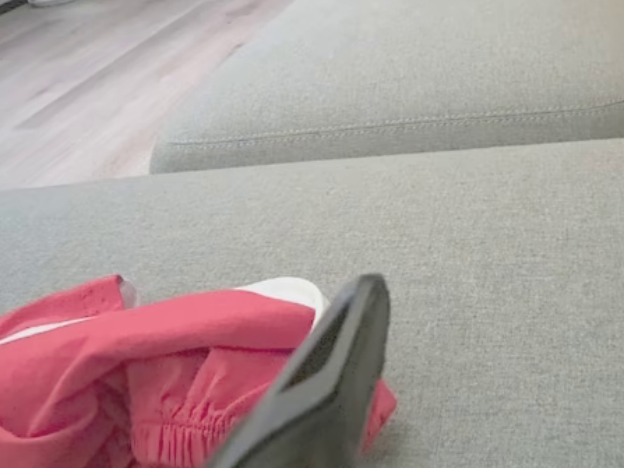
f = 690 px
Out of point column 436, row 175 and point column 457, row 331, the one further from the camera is point column 436, row 175.
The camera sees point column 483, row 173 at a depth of 44.8 cm.
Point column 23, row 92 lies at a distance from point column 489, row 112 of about 204.9 cm.
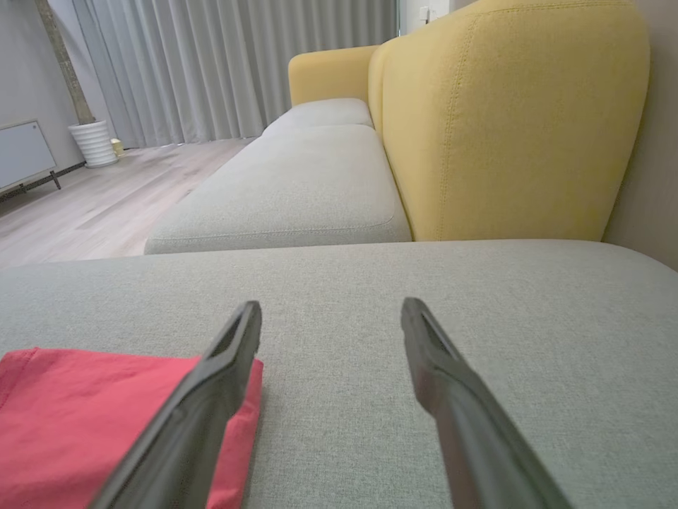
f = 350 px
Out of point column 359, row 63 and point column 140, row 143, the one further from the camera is point column 140, row 143.
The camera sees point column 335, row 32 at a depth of 339.6 cm.
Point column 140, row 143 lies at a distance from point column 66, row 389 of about 438.5 cm.
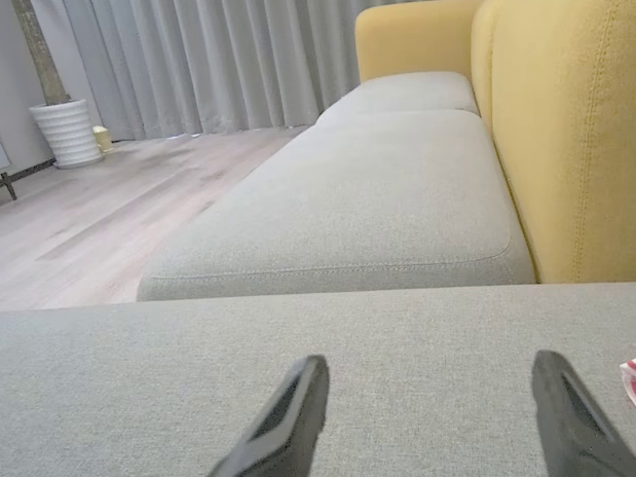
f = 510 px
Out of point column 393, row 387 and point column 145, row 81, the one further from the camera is point column 145, row 81.
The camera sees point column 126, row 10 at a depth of 405.7 cm.
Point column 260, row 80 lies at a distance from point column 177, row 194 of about 169.7 cm.
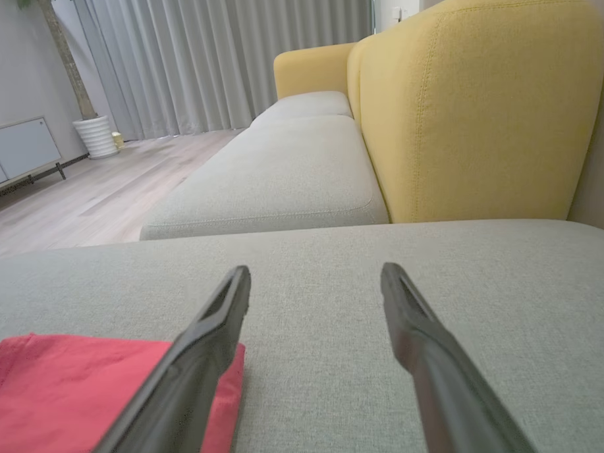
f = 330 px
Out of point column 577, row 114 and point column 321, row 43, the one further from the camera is point column 321, row 43.
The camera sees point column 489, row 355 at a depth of 25.5 cm.
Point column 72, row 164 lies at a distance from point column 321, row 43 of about 278.6 cm.
